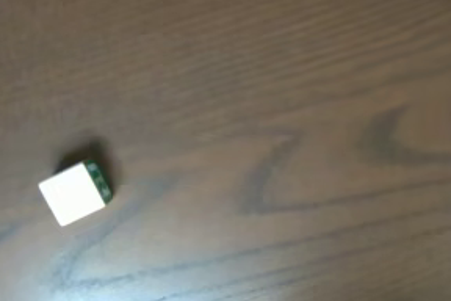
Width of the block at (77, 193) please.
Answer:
4 cm
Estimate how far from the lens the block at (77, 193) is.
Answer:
31 cm
